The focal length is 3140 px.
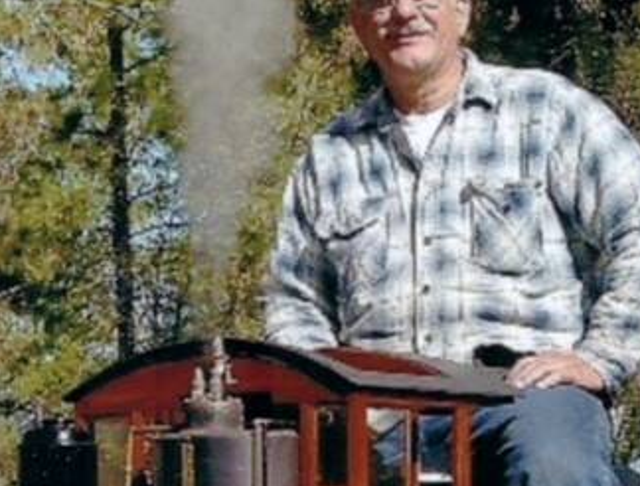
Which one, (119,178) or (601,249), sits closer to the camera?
(601,249)

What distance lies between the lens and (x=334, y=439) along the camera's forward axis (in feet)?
24.4

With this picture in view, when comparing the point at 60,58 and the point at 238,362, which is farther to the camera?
the point at 60,58

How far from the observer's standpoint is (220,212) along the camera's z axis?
20387 millimetres

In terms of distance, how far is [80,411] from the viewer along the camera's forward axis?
8050 mm

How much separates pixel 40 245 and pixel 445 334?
498 inches

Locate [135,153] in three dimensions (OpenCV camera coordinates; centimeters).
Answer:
(-129, -63, 2189)

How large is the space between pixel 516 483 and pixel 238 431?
774 mm

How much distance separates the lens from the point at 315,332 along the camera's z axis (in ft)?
27.8

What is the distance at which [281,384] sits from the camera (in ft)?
24.7

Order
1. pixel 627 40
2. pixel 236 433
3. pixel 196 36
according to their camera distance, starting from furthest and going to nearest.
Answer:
1. pixel 196 36
2. pixel 627 40
3. pixel 236 433

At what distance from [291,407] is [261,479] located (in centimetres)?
29

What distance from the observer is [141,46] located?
21.0m

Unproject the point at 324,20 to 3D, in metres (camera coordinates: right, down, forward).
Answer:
(0.02, -1.11, 15.66)

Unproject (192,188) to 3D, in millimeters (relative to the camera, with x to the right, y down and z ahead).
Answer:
(-843, -360, 20815)

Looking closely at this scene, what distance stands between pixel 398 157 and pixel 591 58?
6165 millimetres

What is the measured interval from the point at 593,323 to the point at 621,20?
6828mm

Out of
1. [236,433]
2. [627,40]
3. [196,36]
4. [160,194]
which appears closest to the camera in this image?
[236,433]

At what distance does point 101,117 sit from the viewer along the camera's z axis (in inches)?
839

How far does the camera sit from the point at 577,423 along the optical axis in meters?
7.72

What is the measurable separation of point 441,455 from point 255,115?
367 inches

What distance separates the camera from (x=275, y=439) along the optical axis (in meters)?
7.41
